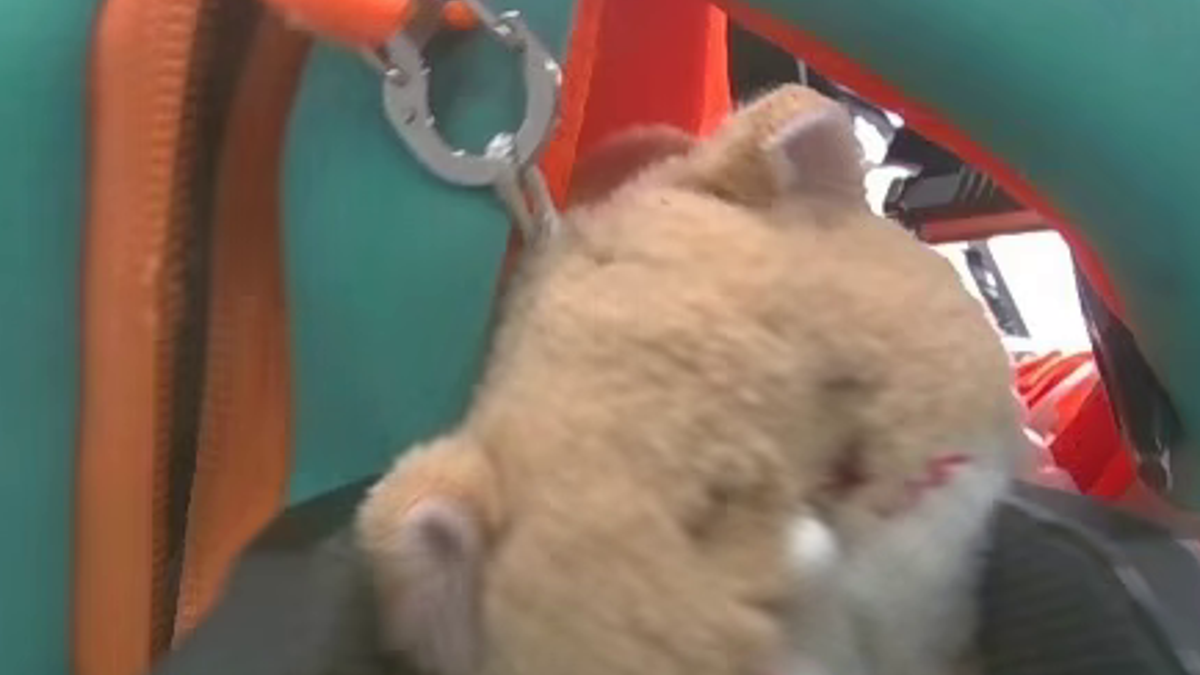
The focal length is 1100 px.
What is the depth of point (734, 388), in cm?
8.4
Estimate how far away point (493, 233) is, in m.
0.093
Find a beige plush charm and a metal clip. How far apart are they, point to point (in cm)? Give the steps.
Beige plush charm: pixel (731, 651), depth ≈ 8.1 cm
Metal clip: pixel (454, 56), depth ≈ 9.0 cm
Difference across the image ≈ 5.2 cm
Depth difference = 9.0 - 8.1 = 0.9 cm
Straight-line distance = √(difference across the image² + depth difference²) = √(5.2² + 0.9²) = 5.3 cm
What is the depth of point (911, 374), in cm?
8.8
